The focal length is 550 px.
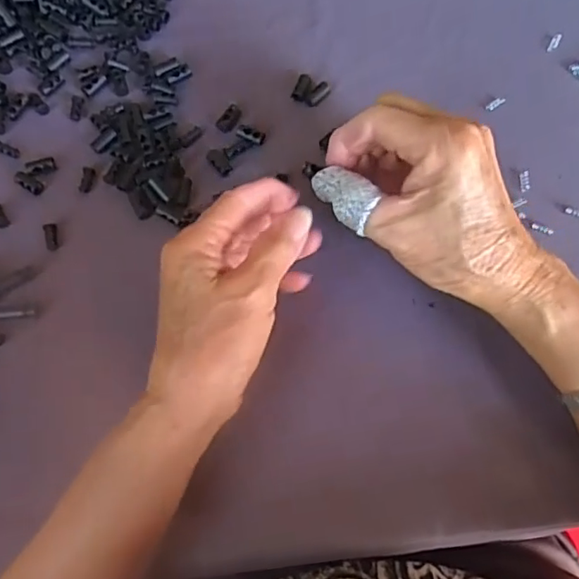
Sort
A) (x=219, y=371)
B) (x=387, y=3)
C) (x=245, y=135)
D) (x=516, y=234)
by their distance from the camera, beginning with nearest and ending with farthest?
(x=219, y=371) < (x=516, y=234) < (x=245, y=135) < (x=387, y=3)

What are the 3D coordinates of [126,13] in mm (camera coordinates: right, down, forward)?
(-119, -201, 402)

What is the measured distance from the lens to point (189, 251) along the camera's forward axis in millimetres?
267

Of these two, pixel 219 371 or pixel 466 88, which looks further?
pixel 466 88

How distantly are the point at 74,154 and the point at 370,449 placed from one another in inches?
10.62

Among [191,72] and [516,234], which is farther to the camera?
[191,72]

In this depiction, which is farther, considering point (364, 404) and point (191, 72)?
point (191, 72)

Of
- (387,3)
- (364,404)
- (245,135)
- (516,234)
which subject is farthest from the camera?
(387,3)

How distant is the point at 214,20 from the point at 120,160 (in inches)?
5.14

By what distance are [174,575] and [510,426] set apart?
20.0 centimetres

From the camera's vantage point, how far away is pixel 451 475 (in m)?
0.306

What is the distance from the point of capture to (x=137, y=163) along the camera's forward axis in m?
0.366

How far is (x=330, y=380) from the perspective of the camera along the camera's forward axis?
1.048ft

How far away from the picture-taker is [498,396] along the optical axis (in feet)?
1.030

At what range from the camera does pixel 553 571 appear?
0.379 meters

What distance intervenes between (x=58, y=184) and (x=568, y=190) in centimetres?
33.6

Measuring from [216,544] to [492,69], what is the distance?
0.360m

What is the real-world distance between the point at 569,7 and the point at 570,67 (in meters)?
0.054

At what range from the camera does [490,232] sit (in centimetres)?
26.7

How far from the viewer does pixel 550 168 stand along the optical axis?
14.43 inches

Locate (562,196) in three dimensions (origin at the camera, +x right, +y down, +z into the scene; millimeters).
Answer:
(179, -61, 362)

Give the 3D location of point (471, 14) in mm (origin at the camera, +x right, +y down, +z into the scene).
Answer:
(136, -205, 412)

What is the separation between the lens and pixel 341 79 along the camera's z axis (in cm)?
39.0
